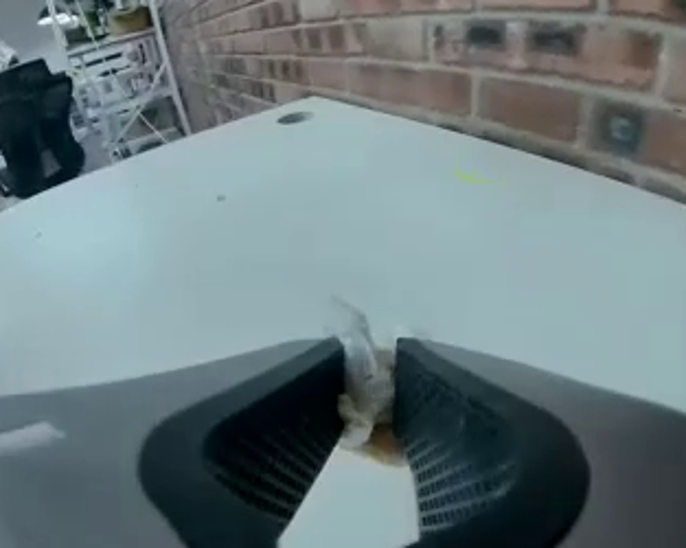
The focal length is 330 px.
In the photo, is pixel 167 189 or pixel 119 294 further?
pixel 167 189

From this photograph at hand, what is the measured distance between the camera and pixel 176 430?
6.2cm

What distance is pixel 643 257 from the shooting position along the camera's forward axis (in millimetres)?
171

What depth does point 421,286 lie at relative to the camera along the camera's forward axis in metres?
0.196

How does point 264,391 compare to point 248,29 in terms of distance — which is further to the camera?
point 248,29

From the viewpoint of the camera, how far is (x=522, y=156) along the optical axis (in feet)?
0.931

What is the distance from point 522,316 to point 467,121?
0.257 meters

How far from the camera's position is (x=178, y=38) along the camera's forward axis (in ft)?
4.344

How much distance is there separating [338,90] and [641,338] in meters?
0.521

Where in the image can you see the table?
(391, 204)

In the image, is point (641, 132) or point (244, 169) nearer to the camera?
point (641, 132)

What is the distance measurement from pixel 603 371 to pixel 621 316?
0.038 metres

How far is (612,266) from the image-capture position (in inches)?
6.83

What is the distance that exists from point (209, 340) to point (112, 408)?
5.11 inches

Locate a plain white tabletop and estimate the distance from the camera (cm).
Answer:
[540,259], 19.1 cm

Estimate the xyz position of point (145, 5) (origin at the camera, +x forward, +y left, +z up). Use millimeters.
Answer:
(1389, 1233, 1488)

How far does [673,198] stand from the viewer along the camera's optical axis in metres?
0.196

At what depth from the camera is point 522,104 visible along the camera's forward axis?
10.37 inches

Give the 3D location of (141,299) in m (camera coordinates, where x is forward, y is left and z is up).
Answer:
(0.221, 0.140, -0.023)

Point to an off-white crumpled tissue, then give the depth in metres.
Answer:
(362, 378), 0.115 metres
